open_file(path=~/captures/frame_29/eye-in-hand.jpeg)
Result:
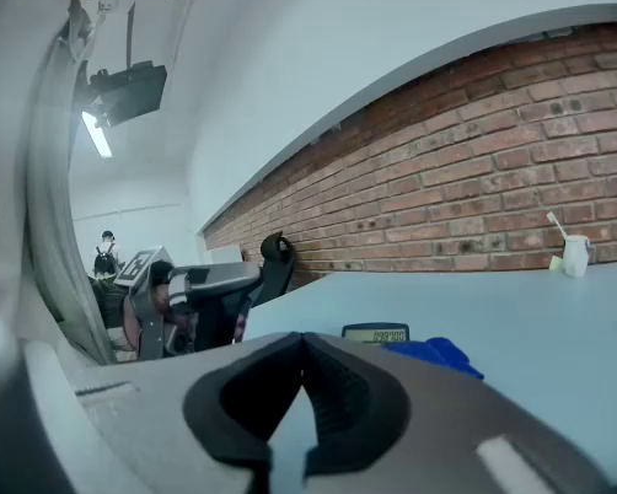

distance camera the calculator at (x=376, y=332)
29.8 cm
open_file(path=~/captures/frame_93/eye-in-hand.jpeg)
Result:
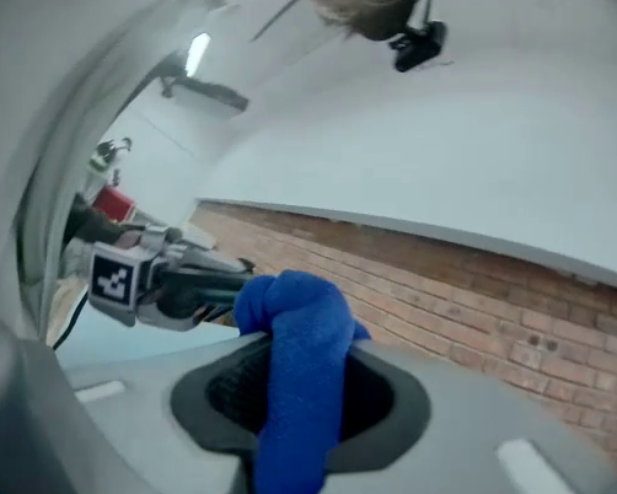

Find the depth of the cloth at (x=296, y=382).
7.5 cm
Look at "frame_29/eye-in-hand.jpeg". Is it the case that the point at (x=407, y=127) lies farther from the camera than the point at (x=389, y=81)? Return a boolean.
True
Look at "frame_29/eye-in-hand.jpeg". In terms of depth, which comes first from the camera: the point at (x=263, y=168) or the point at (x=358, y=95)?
The point at (x=358, y=95)
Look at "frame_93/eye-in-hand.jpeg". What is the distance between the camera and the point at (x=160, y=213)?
299.8 cm
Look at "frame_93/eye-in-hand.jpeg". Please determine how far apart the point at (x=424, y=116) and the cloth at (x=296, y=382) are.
115.7 cm
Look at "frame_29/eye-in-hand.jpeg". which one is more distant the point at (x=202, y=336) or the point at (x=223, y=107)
The point at (x=223, y=107)
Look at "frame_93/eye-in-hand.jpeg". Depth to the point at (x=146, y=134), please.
248.6 cm
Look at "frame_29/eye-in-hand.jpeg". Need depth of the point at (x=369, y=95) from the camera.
53.9 cm
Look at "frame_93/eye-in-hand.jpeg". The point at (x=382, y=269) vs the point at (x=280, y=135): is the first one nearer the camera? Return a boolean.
True
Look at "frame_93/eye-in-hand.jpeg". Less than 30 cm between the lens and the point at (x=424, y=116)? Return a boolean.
False
